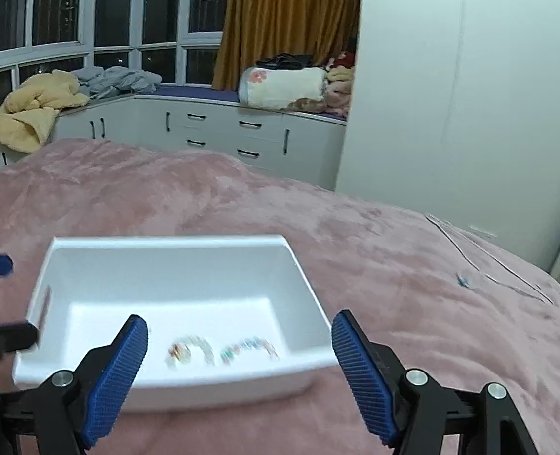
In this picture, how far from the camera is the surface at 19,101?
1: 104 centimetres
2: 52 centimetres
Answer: 1
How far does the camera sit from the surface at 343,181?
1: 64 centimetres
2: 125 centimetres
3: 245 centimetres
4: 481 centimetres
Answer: 2
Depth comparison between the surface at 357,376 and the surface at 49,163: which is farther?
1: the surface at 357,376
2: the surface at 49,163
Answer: 2
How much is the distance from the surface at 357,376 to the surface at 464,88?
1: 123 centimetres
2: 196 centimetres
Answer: 1
